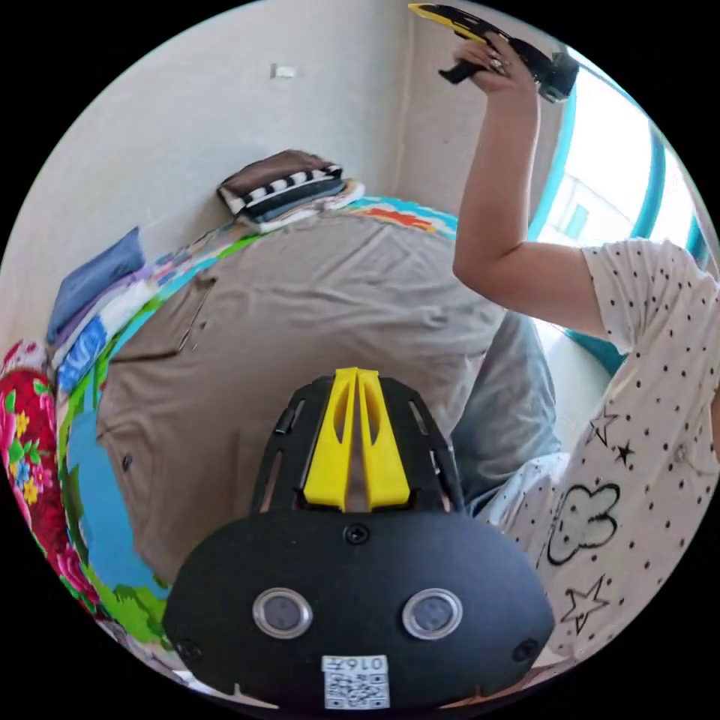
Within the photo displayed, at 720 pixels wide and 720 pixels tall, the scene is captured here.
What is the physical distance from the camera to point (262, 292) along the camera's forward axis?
1.160 ft

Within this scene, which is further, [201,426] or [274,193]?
[274,193]

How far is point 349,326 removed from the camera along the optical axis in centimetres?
30.2

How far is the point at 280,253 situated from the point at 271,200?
9.40 inches

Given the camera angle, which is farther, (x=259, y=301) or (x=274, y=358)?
(x=259, y=301)

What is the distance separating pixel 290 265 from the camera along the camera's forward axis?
40.3 centimetres

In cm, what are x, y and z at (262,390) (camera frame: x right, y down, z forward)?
(-12.4, 2.9, 24.6)

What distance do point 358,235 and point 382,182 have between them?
51.78 inches

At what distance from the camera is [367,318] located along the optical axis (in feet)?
1.02

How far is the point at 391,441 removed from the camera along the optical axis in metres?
0.08

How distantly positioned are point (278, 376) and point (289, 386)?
2.2 centimetres

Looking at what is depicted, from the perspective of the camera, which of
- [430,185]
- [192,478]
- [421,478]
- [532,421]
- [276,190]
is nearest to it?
[421,478]

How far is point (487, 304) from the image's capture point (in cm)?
34.3

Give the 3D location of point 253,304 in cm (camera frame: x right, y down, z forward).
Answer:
(-19.2, -11.0, 33.5)

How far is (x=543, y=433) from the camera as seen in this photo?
12.35 inches

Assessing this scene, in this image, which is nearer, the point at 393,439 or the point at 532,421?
the point at 393,439

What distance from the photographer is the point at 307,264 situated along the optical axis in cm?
40.1

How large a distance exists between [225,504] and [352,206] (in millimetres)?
882

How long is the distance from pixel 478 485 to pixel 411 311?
38.9 centimetres

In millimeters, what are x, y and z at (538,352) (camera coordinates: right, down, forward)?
(357, -29, 337)

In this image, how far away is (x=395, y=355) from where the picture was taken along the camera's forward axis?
277 millimetres

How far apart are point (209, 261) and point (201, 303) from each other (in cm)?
22.5

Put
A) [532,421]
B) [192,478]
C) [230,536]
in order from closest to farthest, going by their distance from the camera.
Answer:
[230,536]
[192,478]
[532,421]
